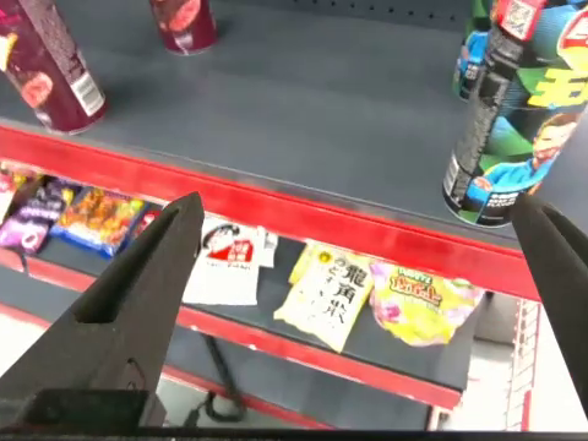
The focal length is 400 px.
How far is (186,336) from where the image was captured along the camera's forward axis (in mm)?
1149

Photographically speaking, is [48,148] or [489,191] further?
[48,148]

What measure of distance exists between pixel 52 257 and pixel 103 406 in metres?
0.907

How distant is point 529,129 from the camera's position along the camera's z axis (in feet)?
0.699

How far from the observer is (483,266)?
11.73 inches

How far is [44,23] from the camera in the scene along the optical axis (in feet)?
1.098

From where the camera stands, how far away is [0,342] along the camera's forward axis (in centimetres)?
126.7

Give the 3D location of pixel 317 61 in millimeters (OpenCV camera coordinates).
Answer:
(27, -180, 456)

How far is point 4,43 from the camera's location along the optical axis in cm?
32.7

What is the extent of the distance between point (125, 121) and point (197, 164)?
105mm

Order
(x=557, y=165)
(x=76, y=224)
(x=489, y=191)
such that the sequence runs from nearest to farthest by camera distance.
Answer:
(x=489, y=191), (x=557, y=165), (x=76, y=224)

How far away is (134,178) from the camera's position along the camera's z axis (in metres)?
0.391

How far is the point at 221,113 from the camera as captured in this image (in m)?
0.410

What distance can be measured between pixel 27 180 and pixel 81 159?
0.650 meters

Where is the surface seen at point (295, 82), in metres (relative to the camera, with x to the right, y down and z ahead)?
(0.002, -0.148, 0.433)

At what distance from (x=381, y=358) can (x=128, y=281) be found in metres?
0.635

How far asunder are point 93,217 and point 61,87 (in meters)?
0.538

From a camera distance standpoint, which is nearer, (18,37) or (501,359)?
(18,37)

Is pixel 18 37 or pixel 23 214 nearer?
pixel 18 37

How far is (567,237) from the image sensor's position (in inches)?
3.86

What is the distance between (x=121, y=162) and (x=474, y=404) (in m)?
1.076

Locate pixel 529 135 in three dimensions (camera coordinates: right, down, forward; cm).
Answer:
(13.2, -4.8, 21.7)

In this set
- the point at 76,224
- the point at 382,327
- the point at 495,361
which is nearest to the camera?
the point at 382,327
